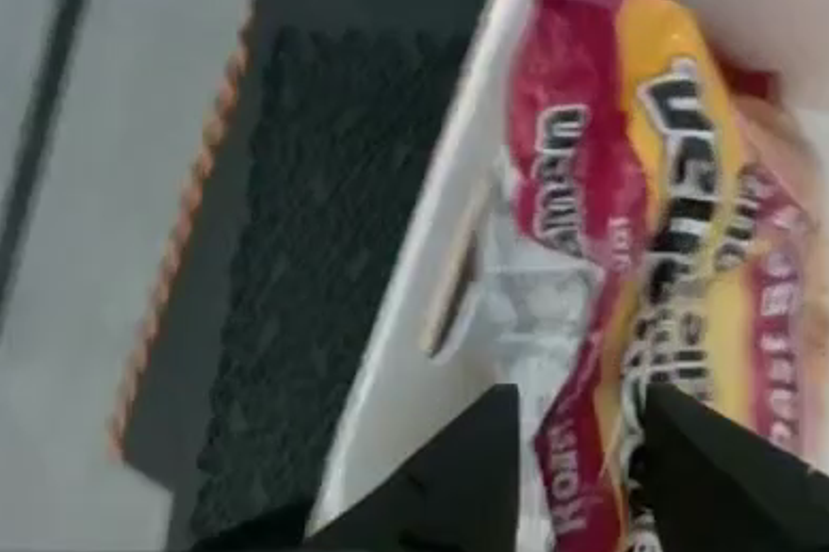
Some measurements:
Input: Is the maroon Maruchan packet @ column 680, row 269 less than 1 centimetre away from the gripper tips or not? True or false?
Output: False
